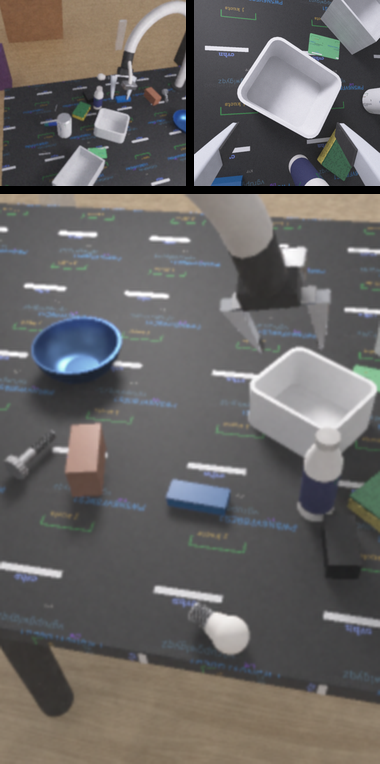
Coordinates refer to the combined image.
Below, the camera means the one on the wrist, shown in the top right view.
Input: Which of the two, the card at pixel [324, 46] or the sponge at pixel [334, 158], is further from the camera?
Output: It's the card.
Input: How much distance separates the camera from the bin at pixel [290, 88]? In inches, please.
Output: Roughly 10.8 inches from the viewpoint.
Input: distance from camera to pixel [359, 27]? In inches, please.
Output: Estimated at 10.1 inches.
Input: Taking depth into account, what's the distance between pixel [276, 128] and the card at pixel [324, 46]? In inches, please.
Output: I get 9.3 inches.
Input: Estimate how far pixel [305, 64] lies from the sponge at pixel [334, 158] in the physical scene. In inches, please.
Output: It comes to 8.4 inches.
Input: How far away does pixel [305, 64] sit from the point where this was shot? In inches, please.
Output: Estimated at 9.4 inches.
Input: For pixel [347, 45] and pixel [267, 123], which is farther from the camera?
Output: My answer is pixel [347, 45].
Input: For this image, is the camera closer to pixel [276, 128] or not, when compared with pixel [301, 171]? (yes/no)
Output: No.
